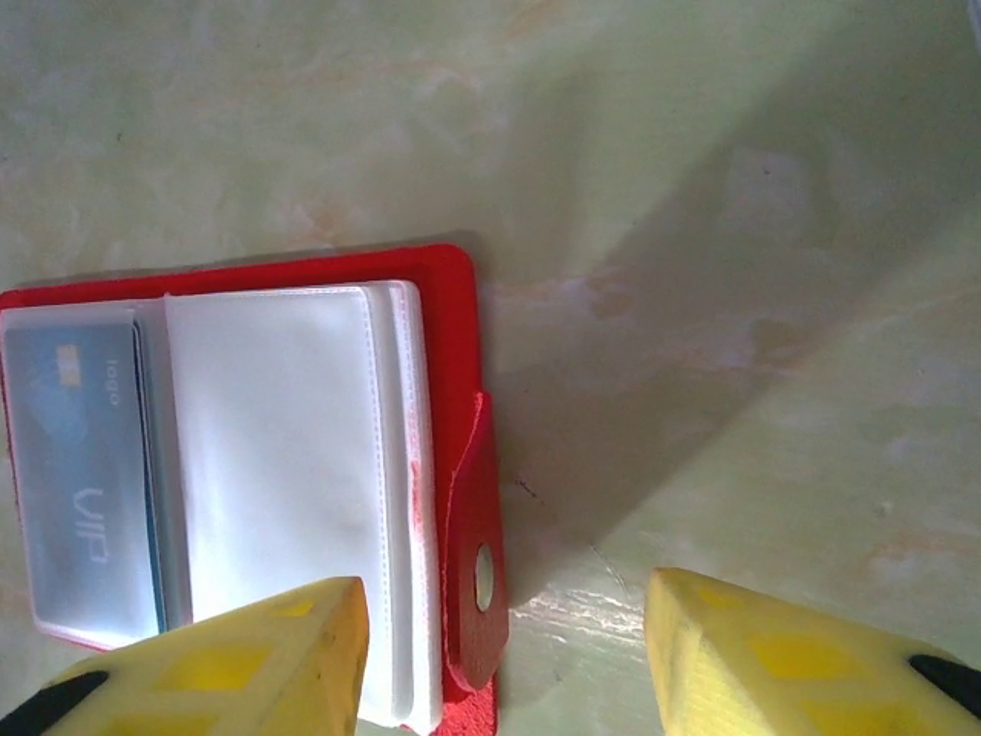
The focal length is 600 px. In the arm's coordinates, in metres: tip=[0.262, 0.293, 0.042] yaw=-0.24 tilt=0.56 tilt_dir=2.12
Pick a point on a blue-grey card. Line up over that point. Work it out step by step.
Blue-grey card: at (77, 407)
Where the gripper would land: (564, 542)
Offset right in the picture ≈ -0.130 m
Offset up in the picture ≈ 0.026 m
Picture right, in the arm's axes = (cos(yaw), sin(yaw)) = (cos(-0.24), sin(-0.24)) = (0.971, -0.238)
Picture up, in the arm's axes = (-sin(yaw), cos(yaw)) = (0.238, 0.971)
Move = offset right · picture right + offset up · picture up = -0.130 · (0.971, -0.238) + 0.026 · (0.238, 0.971) = (-0.120, 0.056) m
Goal = tip + move = (0.262, 0.293) + (-0.120, 0.056) = (0.142, 0.349) m
Length of the move = √((-0.120)² + 0.056²) = 0.132 m
Lined up before moving (within 0.02 m)? 0.132 ≥ 0.02, so no
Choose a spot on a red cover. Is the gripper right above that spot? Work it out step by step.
Red cover: at (440, 269)
Where the gripper would land: (564, 542)
Offset right in the picture ≈ -0.024 m
Offset up in the picture ≈ 0.055 m
Picture right, in the arm's axes = (cos(yaw), sin(yaw)) = (cos(-0.24), sin(-0.24)) = (0.971, -0.238)
Picture up, in the arm's axes = (-sin(yaw), cos(yaw)) = (0.238, 0.971)
Move = offset right · picture right + offset up · picture up = -0.024 · (0.971, -0.238) + 0.055 · (0.238, 0.971) = (-0.010, 0.059) m
Goal = tip + move = (0.262, 0.293) + (-0.010, 0.059) = (0.252, 0.352) m
Length of the move = √((-0.010)² + 0.059²) = 0.060 m
Lined up (within 0.02 m)? 0.060 ≥ 0.02, so no
